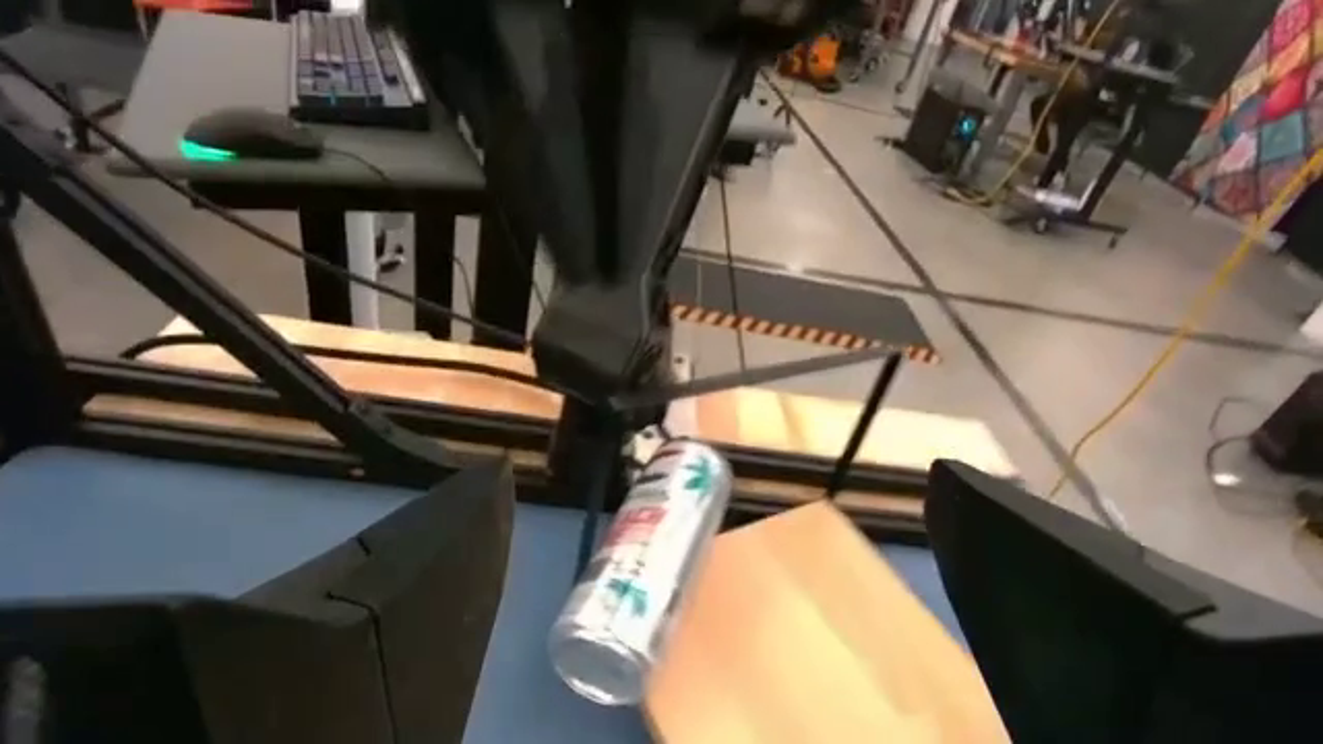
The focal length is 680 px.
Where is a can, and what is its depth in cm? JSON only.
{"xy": [617, 616], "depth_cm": 32.0}
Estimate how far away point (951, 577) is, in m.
0.098
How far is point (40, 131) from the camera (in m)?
0.332
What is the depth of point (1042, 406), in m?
2.386
